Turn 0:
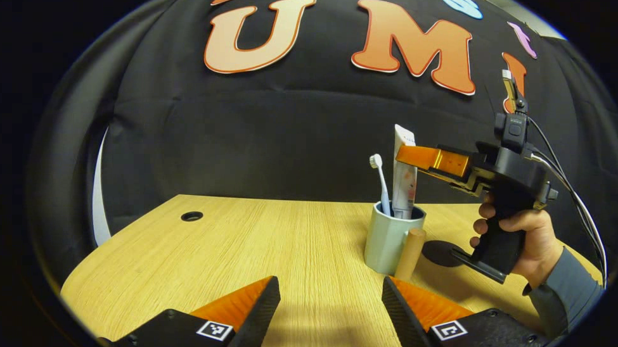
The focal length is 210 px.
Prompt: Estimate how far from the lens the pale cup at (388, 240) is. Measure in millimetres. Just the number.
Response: 246

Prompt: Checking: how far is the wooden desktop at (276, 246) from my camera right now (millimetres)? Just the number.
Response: 335

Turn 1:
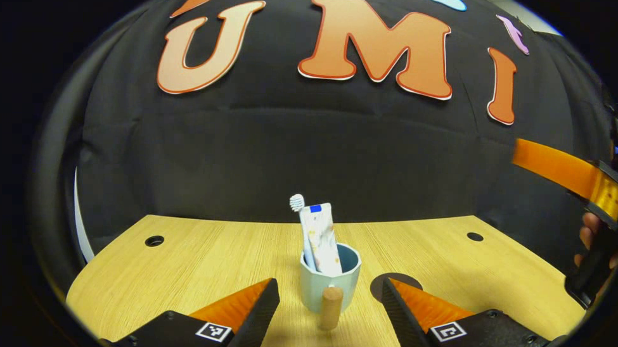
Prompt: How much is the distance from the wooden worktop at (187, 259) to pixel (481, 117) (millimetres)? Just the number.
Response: 877

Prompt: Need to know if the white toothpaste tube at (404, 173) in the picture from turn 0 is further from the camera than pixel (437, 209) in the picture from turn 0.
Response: No

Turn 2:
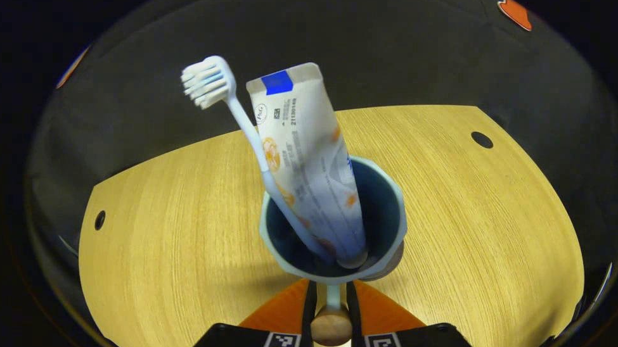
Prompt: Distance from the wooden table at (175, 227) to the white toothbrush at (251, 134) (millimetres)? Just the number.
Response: 252

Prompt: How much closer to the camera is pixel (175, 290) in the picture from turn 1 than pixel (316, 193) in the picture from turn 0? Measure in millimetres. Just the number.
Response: 302

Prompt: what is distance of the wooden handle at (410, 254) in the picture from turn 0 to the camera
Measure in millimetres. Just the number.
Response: 203

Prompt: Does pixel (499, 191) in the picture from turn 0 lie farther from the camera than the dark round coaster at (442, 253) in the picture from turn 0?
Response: No

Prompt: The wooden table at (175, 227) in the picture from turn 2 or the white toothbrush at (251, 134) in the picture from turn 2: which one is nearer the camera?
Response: white toothbrush

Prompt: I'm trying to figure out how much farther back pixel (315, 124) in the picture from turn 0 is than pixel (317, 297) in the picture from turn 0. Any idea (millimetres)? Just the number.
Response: 261

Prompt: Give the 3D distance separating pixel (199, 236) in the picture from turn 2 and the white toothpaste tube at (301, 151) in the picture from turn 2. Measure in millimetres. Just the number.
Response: 236

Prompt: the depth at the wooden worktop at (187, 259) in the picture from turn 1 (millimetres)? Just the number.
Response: 337

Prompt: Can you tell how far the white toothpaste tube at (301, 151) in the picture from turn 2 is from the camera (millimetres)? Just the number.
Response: 84

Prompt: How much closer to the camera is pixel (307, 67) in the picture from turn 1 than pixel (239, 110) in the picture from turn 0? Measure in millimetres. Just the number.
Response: 84

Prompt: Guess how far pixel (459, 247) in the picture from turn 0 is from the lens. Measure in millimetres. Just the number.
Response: 314

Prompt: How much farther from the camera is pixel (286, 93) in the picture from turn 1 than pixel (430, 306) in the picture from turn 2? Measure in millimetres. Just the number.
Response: 255

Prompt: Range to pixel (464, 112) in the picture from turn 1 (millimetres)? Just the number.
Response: 418

